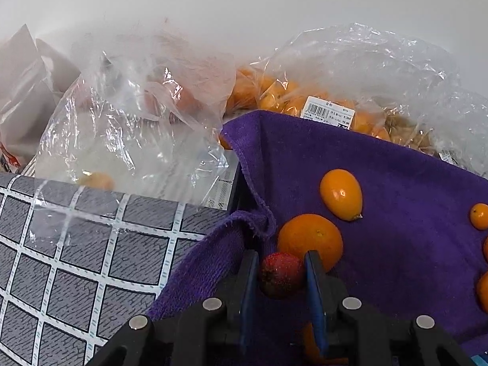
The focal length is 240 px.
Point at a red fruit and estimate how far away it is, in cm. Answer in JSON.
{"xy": [280, 275], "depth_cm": 10.3}
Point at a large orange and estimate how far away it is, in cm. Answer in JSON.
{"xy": [307, 232], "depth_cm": 13.7}
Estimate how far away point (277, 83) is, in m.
0.268
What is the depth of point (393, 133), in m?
0.291
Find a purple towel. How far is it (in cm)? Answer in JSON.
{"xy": [413, 257], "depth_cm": 17.6}
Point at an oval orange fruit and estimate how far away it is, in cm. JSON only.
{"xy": [340, 190], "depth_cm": 17.7}
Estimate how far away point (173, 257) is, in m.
0.137
